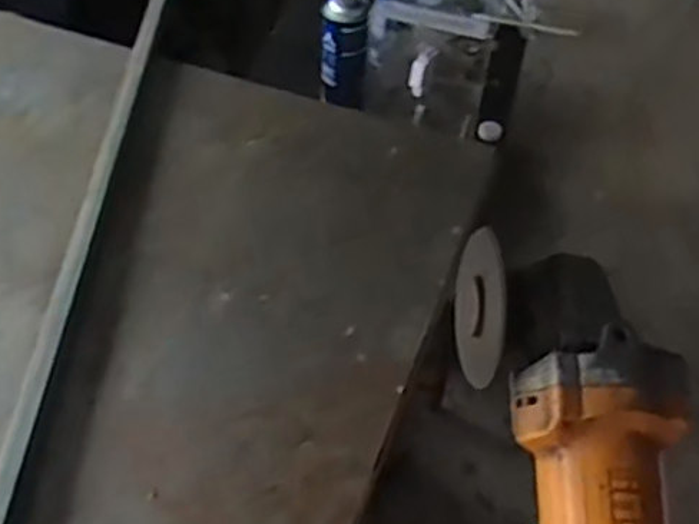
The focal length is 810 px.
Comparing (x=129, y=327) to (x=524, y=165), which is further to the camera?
(x=524, y=165)

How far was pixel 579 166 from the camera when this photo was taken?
2.01 metres

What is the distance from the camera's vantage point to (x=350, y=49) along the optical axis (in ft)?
3.73

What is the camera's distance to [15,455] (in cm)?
66.6

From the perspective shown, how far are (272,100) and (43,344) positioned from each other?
1.278 ft

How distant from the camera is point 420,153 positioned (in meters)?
0.92

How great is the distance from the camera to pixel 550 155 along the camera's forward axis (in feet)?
6.84

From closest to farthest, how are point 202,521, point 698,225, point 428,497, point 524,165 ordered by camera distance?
point 202,521 → point 428,497 → point 698,225 → point 524,165

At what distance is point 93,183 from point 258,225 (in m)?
0.18

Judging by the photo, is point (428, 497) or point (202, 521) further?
point (428, 497)

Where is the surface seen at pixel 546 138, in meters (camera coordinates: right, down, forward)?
(0.528, -0.332, 2.162)

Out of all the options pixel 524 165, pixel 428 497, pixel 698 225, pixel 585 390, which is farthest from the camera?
pixel 524 165

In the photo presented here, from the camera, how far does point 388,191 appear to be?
88.1 centimetres

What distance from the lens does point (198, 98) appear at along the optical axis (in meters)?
0.94

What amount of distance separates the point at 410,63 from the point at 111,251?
45.5 cm

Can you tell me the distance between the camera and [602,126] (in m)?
2.23

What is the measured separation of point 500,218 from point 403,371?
3.971 feet

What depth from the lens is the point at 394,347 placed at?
2.491 ft

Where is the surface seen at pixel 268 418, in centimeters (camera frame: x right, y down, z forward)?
(-7.0, 13.6, 70.2)

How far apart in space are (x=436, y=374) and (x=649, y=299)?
70.7 centimetres

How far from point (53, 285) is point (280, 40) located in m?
0.73

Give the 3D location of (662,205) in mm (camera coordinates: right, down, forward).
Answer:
(692, -125, 1787)

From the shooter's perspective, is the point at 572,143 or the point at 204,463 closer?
the point at 204,463
